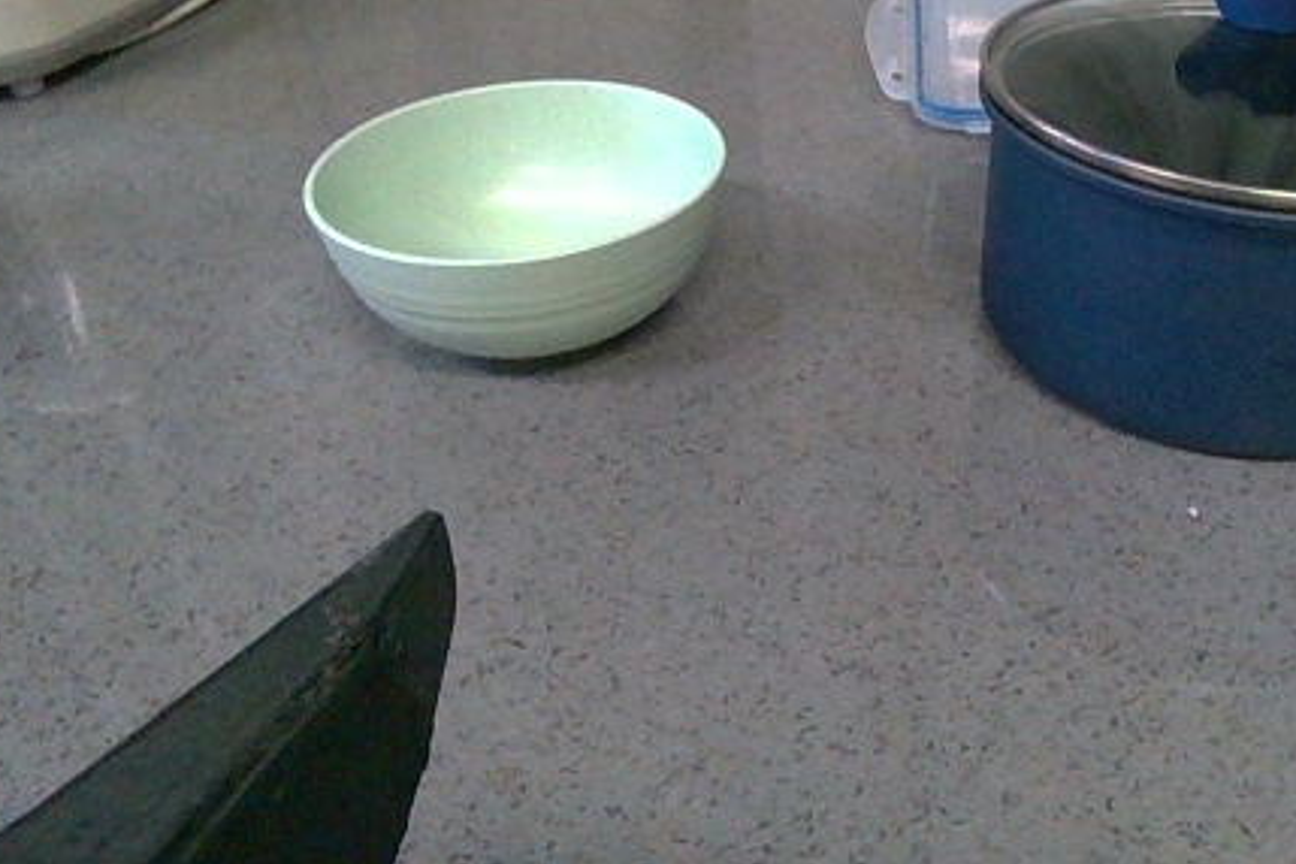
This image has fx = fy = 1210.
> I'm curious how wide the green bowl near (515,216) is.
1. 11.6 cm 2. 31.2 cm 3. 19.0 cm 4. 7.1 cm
1. 11.6 cm
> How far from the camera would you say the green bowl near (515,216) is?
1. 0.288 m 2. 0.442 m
2. 0.442 m
